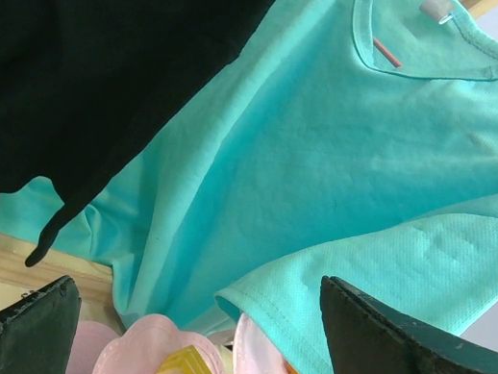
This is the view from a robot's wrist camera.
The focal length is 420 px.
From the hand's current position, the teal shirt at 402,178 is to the right.
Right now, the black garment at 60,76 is 182 mm from the gripper tips.
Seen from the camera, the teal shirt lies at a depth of 269 mm.
